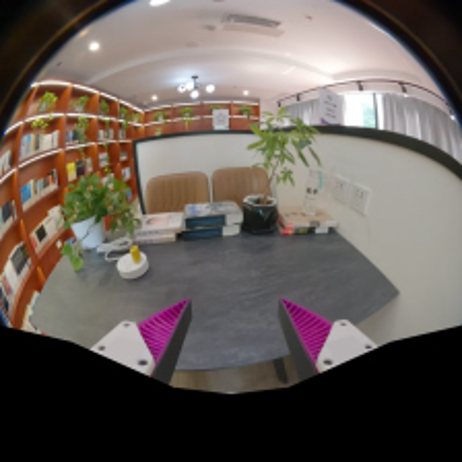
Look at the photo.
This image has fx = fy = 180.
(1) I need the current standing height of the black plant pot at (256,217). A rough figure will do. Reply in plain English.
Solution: It's 111 millimetres tall.
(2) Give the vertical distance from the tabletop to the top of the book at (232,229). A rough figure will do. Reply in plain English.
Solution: Its top is 32 millimetres up.
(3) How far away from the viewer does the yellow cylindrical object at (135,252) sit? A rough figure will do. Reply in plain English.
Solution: 453 millimetres from the camera.
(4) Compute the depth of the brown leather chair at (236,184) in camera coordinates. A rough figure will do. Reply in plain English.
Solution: About 1219 millimetres.
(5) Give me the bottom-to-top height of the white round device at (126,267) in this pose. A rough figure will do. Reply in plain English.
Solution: It stands 32 millimetres high.
